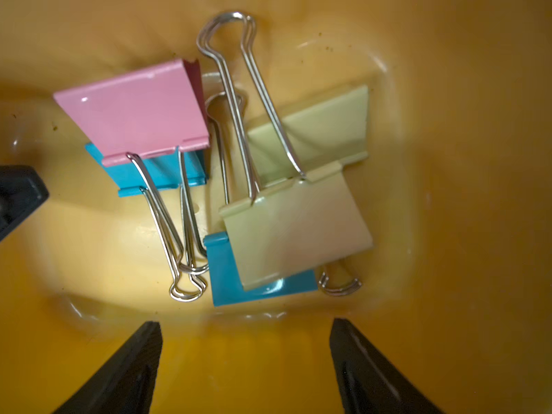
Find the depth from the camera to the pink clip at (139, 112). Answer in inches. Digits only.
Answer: 4
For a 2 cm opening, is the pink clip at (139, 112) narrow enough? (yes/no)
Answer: no
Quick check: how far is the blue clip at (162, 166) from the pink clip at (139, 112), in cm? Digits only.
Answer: 3
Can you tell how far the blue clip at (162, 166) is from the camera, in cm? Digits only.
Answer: 11
